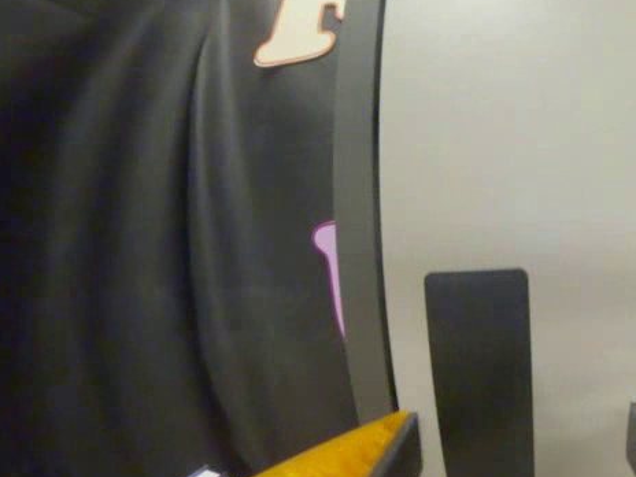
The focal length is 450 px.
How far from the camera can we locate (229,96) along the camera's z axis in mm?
800

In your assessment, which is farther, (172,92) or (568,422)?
(172,92)

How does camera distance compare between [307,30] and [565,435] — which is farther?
[307,30]

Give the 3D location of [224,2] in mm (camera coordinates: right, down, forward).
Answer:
(-273, -560, 853)

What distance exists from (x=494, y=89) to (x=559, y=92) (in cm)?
2.5

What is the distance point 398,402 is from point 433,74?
0.500ft

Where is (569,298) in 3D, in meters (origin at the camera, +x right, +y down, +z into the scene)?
(0.090, 0.026, 0.143)

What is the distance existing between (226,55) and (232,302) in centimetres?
51.8

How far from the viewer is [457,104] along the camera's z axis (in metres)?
0.158

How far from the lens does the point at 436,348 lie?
165 millimetres

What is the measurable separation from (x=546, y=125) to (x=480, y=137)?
1.00 inches

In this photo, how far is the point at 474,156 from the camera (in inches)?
6.14

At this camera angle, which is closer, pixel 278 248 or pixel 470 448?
pixel 470 448

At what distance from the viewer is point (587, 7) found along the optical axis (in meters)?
0.134

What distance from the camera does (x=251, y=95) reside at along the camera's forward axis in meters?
0.784

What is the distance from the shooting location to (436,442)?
16.7cm

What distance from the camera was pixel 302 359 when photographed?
2.367 feet
